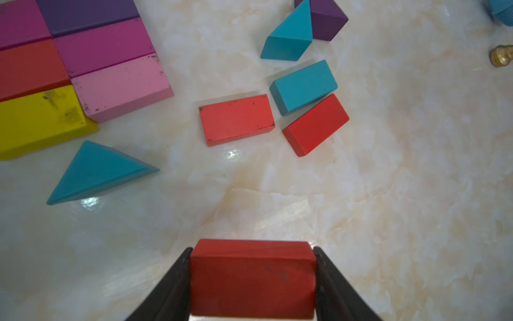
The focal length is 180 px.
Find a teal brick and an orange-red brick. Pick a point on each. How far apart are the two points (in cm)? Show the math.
Teal brick: at (303, 85), depth ≈ 16.6 cm
Orange-red brick: at (236, 119), depth ≈ 14.8 cm
Difference across the image ≈ 6.9 cm
Depth difference = 16.6 - 14.8 = 1.8 cm
Total distance = √(difference across the image² + depth difference²) = √(6.9² + 1.8²) = 7.1 cm
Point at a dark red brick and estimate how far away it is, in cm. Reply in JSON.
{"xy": [252, 278], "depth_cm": 7.9}
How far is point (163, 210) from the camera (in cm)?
14.3
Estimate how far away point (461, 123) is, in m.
0.233
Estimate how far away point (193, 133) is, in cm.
15.4
